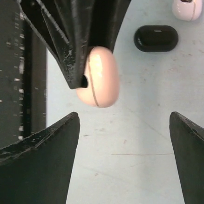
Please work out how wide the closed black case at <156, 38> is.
3.8 cm
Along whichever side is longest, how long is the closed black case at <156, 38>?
6.5 cm
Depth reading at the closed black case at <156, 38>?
28.9 cm
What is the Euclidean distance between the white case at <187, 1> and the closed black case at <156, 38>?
7.4 cm
